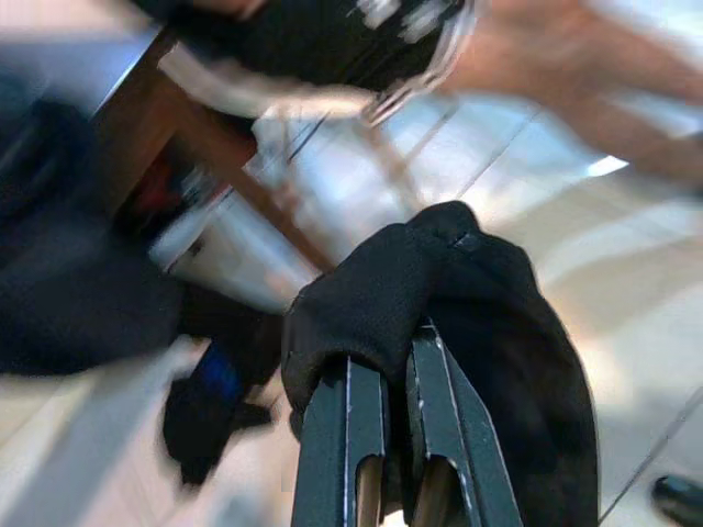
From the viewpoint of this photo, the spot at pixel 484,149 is 109.7 centimeters away.
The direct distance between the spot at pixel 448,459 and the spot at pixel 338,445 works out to 1.5 centimeters.
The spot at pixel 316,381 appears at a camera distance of 7.9 centimeters.
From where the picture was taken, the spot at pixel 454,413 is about 6.8 centimeters away.
